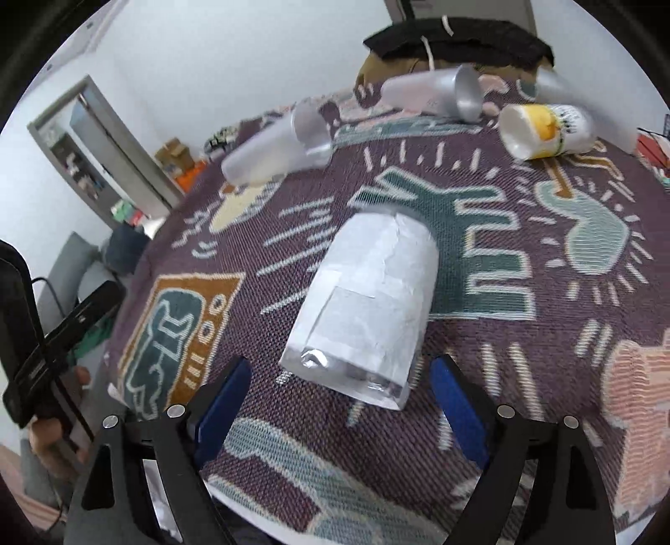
<question>I need to know which is nearer the camera, pixel (299, 272) or the woven blanket at (481, 260).</question>
<answer>Weighing pixel (299, 272) against the woven blanket at (481, 260) for camera distance, the nearer is the woven blanket at (481, 260).</answer>
<question>Report the depth value at pixel (369, 479).</question>
<answer>The distance between the camera and pixel (369, 479) comes out to 11.8 centimeters.</answer>
<question>If you measured from the camera, how much farther would pixel (398, 85) be than pixel (463, 390)?</question>
<answer>From the viewpoint, pixel (398, 85) is farther than pixel (463, 390) by approximately 21.7 centimeters.</answer>
